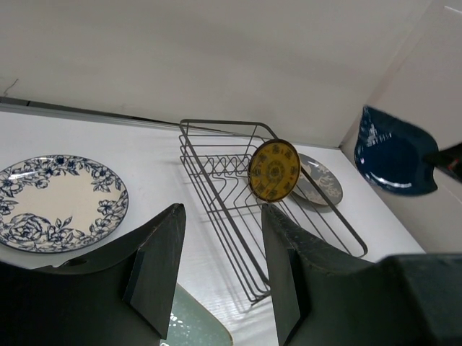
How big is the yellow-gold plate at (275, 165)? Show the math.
True span ≈ 14.9 cm
Edge pixels: (262, 200), (285, 141)
Apparent span = √((285 − 262)² + (200 − 141)²) = 63 px
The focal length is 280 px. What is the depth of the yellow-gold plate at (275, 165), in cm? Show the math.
Distance = focal length × true span ÷ apparent span = 280 × 14.9 ÷ 63 = 66.2 cm
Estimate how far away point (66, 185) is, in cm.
52.5
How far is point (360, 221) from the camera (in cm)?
78.6
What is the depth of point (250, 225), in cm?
62.5
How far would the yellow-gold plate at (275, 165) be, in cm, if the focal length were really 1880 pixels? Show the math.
Distance = focal length × true span ÷ apparent span = 1880 × 14.9 ÷ 63 = 444.6 cm
